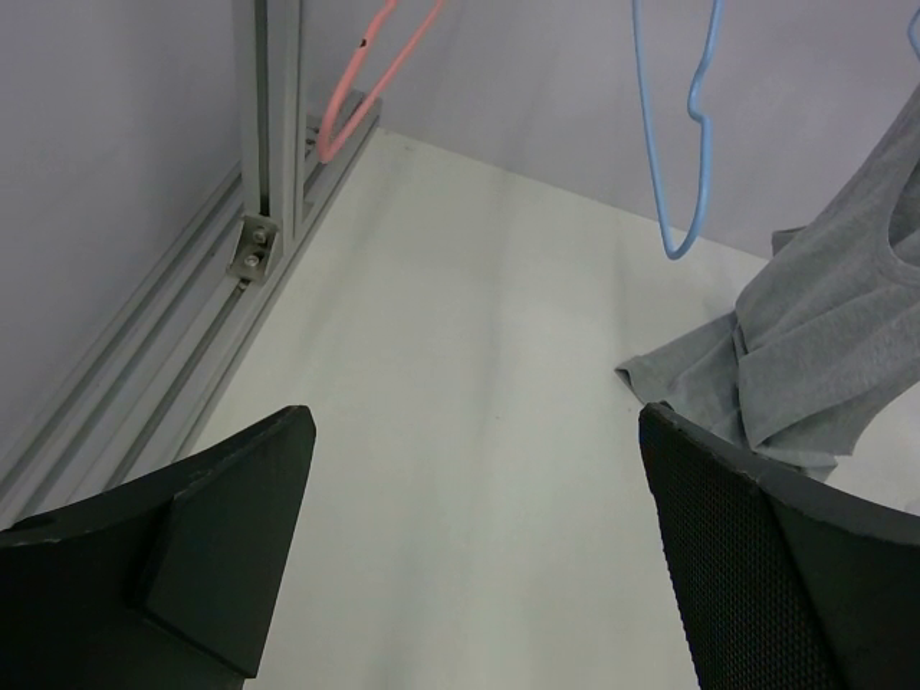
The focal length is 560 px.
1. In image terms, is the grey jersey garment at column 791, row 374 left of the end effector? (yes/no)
No.
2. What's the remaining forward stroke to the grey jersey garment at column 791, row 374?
Ignoring sideways offset, the grey jersey garment at column 791, row 374 is ahead of the fingertips along the approach axis by 22 centimetres.
